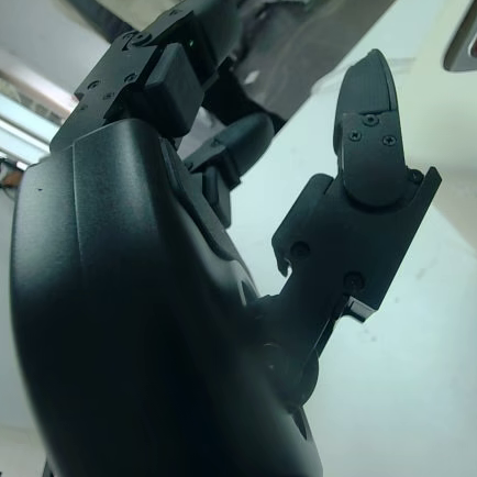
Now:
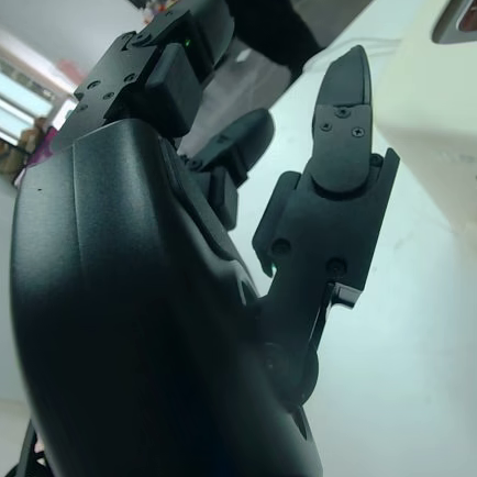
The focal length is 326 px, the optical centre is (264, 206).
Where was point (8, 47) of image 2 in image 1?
[27, 81]
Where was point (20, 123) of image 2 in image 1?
[39, 153]
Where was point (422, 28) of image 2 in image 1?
[433, 53]
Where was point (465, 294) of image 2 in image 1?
out of view
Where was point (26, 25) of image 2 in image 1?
[44, 60]
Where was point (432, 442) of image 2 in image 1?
out of view
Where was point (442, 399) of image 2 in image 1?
out of view
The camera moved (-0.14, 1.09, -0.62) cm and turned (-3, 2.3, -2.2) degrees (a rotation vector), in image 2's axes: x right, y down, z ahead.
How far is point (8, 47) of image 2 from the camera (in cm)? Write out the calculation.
Same point in image 1: (27, 81)
Lens distortion: small
Without the rotation = (27, 81) rotated by (3, -2.3, 2.2) degrees = (6, 47)
Parallax in x = 6 - 8 = -2 px, too small to triangulate
Estimated depth ~ 330.5 cm
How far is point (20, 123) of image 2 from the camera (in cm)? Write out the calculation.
Same point in image 1: (39, 153)
Lens distortion: small
Without the rotation = (39, 153) rotated by (3, -2.3, 2.2) degrees = (19, 124)
Parallax in x = 19 - 20 = -1 px, too small to triangulate
Estimated depth ~ 305.0 cm
